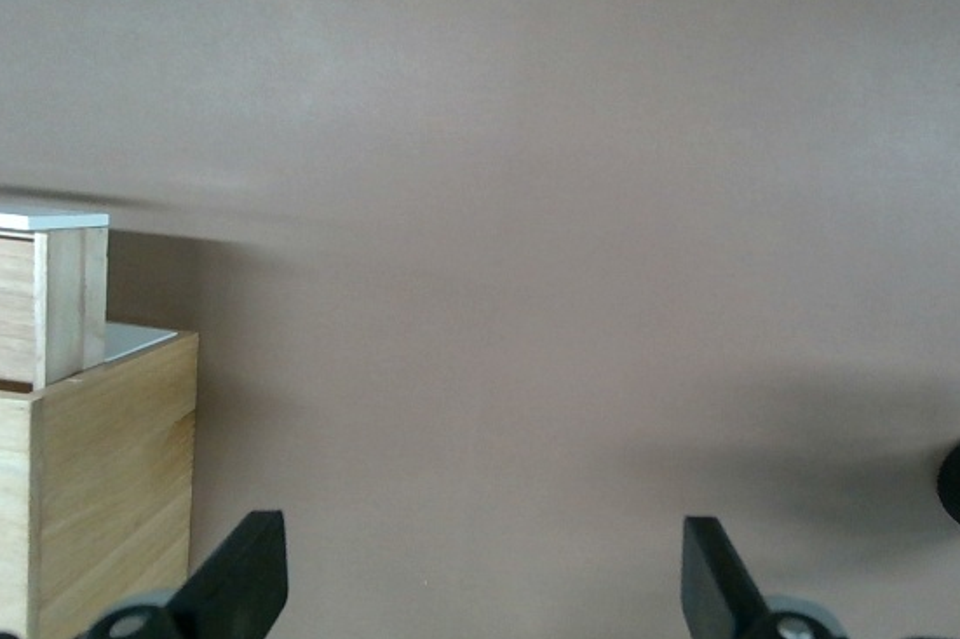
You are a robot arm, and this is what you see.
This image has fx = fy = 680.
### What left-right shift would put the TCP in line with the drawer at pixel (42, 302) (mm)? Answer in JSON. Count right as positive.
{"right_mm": -316}

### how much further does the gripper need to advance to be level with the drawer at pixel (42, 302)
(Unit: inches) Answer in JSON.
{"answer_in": 11.4}

